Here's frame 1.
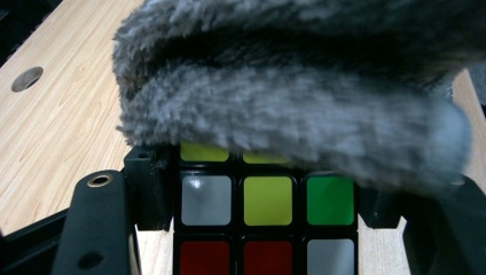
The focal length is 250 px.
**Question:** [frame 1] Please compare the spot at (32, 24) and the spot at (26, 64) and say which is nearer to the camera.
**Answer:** The spot at (26, 64)

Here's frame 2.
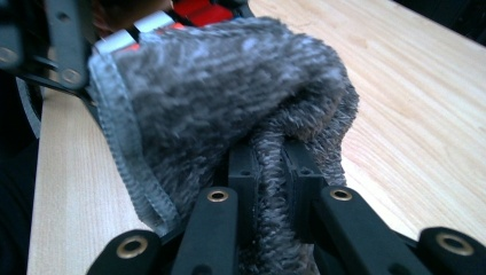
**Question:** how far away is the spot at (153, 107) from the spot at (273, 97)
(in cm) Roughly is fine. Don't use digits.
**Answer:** Four centimetres

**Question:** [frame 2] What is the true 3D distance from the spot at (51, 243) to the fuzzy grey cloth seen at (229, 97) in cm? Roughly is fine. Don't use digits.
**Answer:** Eighteen centimetres

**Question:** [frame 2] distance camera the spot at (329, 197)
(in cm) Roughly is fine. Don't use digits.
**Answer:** Seven centimetres

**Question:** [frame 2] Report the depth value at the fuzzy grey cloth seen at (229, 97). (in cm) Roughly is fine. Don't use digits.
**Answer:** Eight centimetres

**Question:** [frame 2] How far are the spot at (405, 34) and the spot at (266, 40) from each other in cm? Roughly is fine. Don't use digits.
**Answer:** Forty-three centimetres

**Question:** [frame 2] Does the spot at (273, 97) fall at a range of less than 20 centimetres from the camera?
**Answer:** Yes

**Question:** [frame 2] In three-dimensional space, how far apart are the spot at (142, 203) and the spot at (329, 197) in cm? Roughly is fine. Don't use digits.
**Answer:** Six centimetres

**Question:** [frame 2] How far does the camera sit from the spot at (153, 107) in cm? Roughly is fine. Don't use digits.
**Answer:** Seven centimetres

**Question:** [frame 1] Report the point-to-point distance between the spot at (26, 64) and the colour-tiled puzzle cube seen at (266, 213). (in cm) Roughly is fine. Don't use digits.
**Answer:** Forty-seven centimetres

